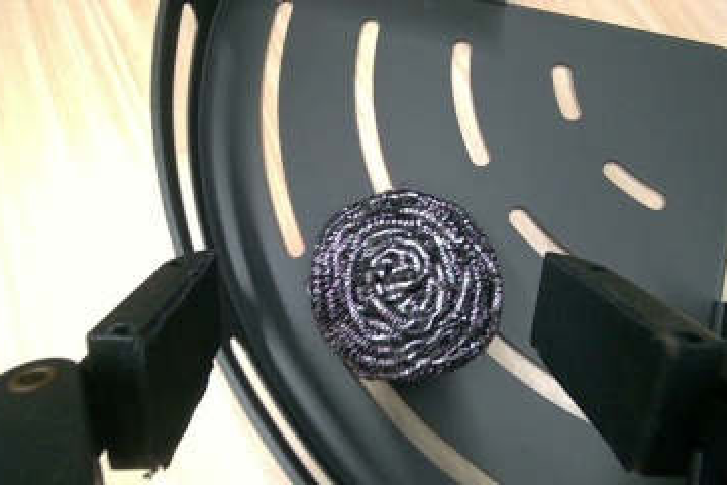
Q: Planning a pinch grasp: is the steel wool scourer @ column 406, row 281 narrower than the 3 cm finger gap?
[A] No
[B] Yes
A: [A]
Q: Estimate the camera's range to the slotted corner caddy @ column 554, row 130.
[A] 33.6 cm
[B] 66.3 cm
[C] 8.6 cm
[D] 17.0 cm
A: [D]
